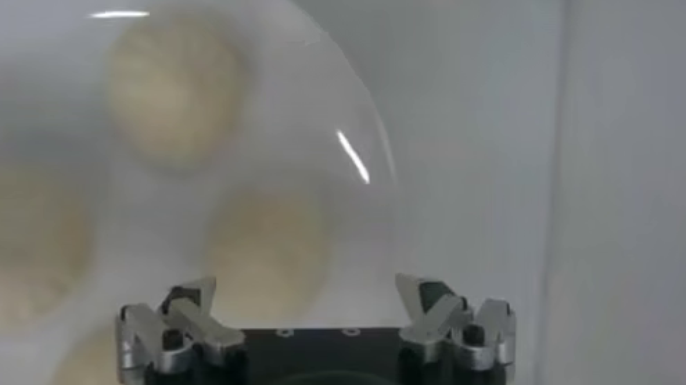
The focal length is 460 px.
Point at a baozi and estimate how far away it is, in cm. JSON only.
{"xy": [266, 248], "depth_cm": 28.8}
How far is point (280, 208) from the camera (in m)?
0.29
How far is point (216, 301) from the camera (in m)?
0.28
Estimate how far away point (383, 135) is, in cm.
30.6
